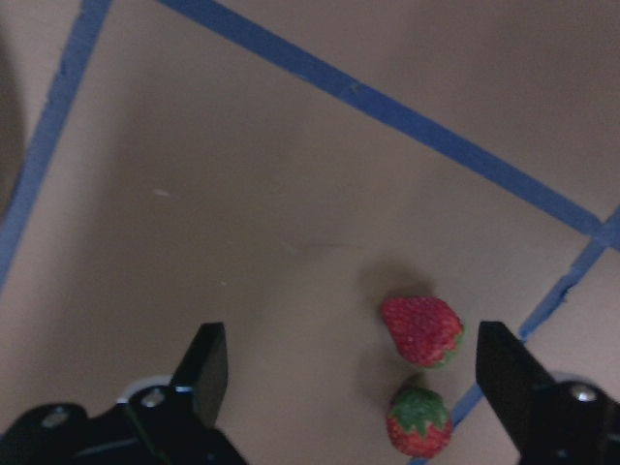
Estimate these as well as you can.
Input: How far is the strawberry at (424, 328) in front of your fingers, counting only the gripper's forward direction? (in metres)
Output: 0.035 m.
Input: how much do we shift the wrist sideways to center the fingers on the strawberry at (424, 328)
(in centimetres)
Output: Right 3.4 cm.
